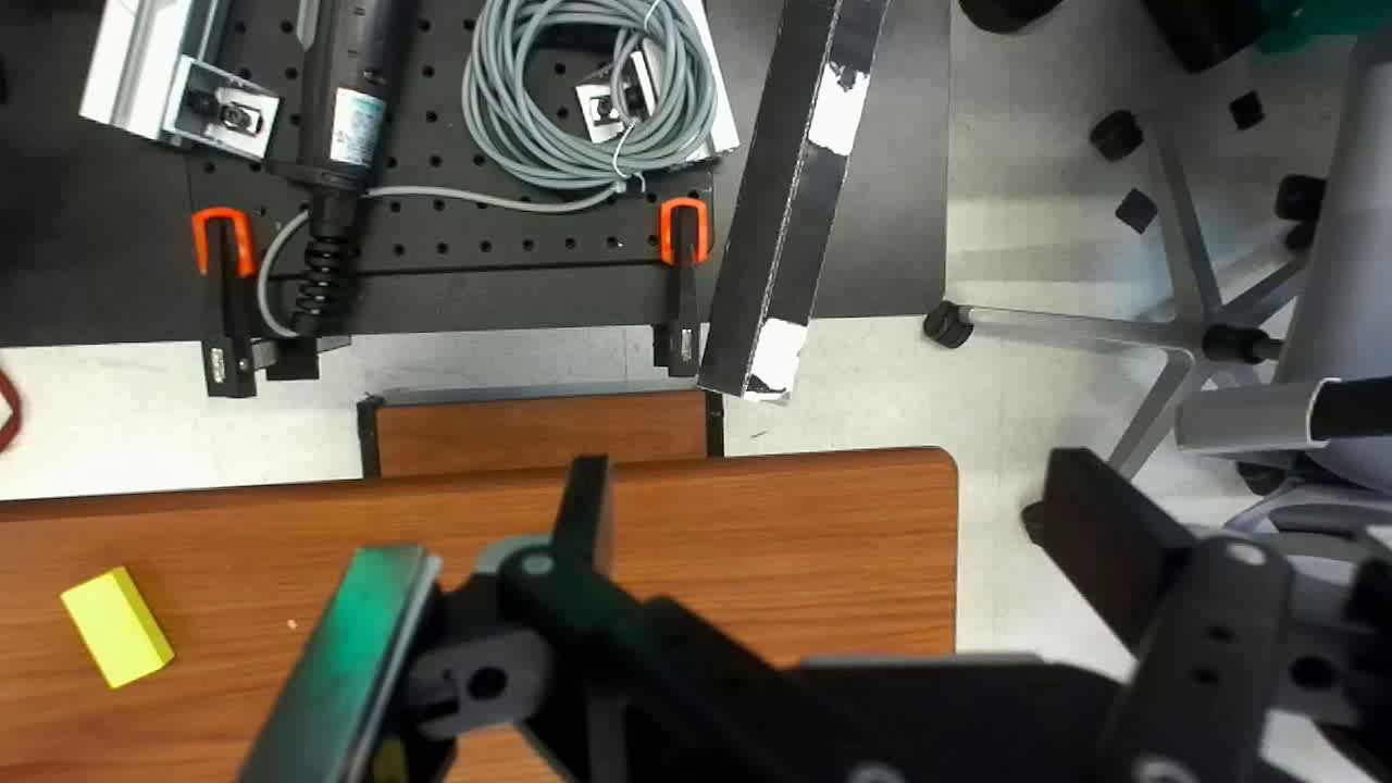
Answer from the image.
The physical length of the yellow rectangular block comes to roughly 6.1 cm.
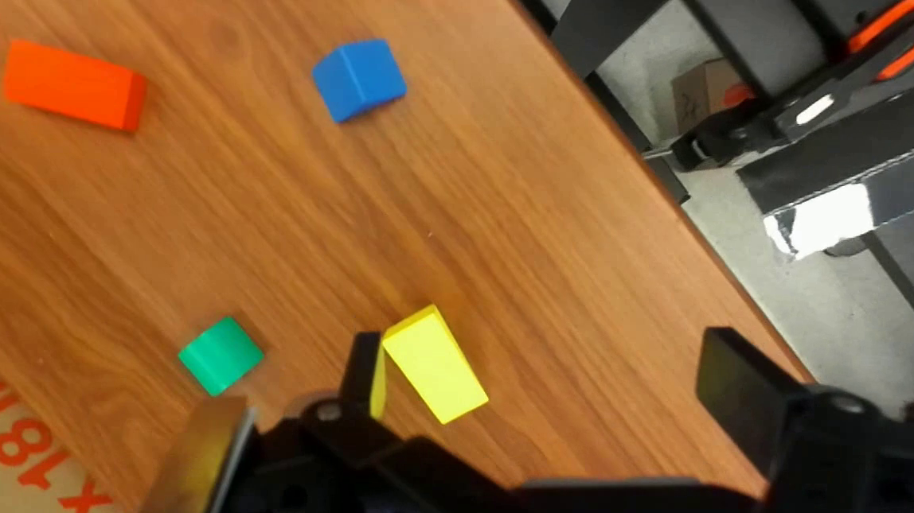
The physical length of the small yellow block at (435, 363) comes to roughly 6.0 cm.
